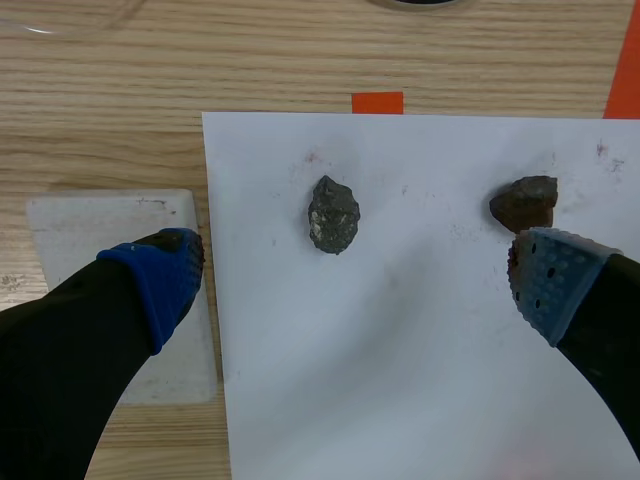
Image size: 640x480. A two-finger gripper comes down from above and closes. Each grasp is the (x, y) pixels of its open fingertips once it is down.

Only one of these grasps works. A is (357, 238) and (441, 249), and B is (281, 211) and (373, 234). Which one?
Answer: B

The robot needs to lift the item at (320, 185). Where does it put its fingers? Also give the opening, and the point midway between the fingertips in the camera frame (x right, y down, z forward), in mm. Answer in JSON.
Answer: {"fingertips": [[281, 208], [380, 217]], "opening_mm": 41, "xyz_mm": [3, -14, 160]}

